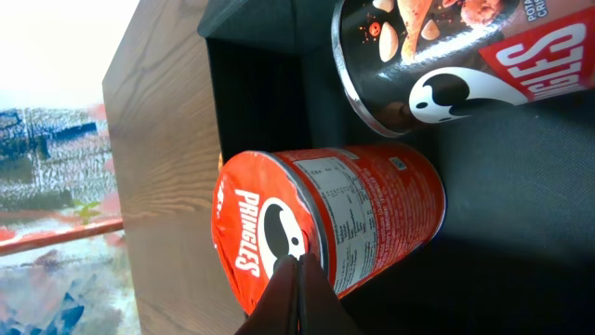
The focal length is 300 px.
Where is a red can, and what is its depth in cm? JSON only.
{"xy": [346, 204], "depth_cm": 10.8}
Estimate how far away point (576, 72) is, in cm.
8.1
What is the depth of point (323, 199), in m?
0.103
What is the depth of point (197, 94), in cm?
36.6
